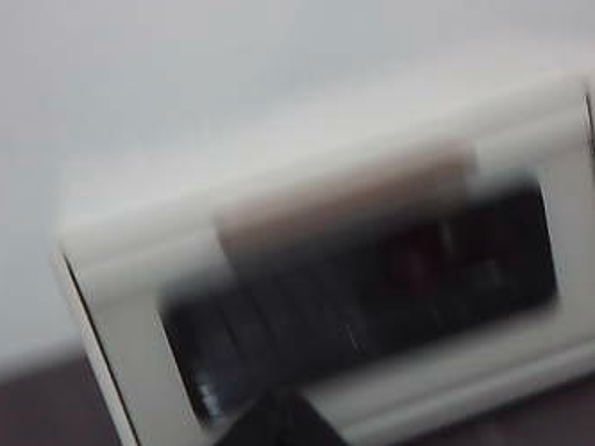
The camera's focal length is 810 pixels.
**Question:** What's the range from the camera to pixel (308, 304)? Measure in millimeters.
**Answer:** Roughly 444 mm.

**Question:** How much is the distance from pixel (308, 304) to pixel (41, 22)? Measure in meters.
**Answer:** Just about 0.428 m.

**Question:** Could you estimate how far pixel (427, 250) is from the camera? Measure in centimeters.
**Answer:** Pixel (427, 250) sits about 45.2 cm away.

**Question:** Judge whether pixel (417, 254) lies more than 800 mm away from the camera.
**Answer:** no

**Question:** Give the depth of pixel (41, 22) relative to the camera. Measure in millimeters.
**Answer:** I'd say 725 mm.

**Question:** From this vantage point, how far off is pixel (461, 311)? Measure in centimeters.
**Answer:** Estimated at 47.0 cm.

